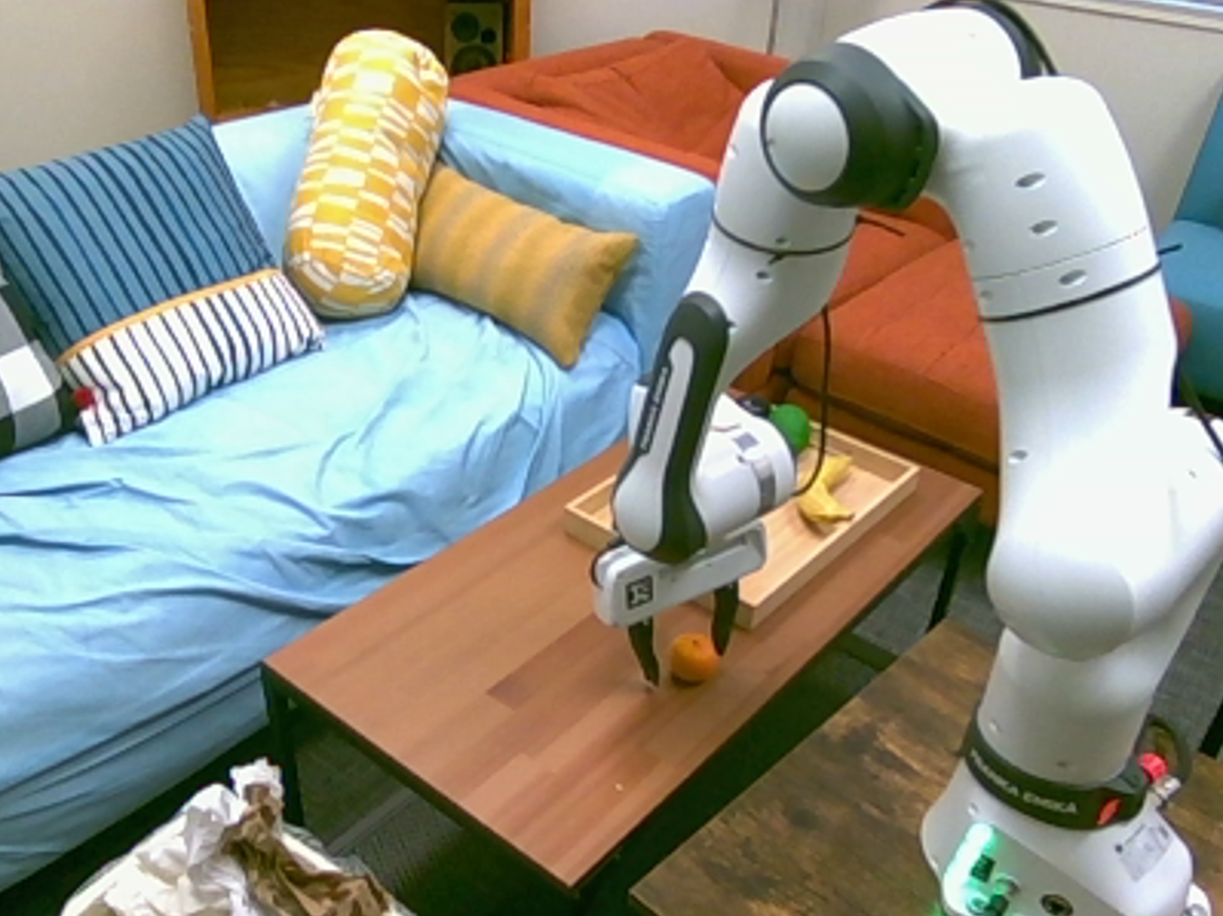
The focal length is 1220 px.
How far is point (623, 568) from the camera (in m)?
1.21
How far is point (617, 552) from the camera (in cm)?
121.9
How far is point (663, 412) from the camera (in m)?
1.02
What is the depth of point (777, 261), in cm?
93.8
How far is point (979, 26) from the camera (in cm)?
80.6
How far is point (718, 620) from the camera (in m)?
1.32
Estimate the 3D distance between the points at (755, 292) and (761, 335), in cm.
3.5
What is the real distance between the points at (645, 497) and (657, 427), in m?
0.07
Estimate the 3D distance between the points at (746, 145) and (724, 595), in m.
0.53
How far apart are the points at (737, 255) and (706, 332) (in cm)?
6.3
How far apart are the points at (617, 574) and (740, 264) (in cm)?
36.9
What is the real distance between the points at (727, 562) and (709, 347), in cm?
36.2
